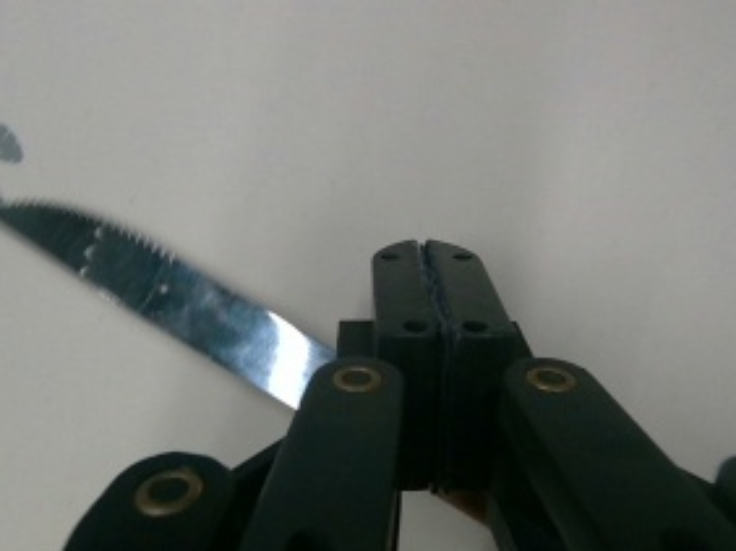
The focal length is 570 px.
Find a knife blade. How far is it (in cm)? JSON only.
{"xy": [155, 285], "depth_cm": 12.6}
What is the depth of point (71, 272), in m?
0.132
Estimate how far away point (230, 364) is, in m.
0.118
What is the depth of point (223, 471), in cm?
6.3
